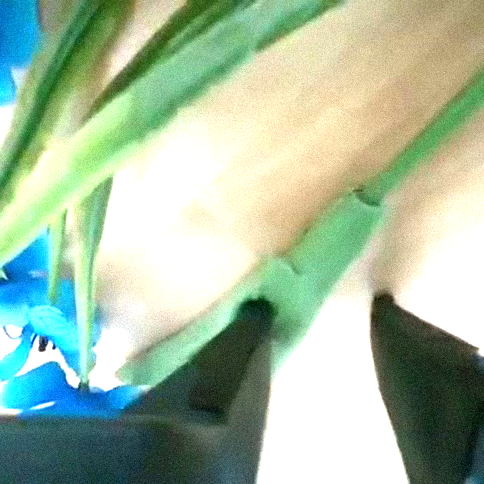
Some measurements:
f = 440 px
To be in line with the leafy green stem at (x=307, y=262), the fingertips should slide 4 mm to the left.
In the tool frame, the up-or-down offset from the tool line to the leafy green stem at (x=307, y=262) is 19 mm up.
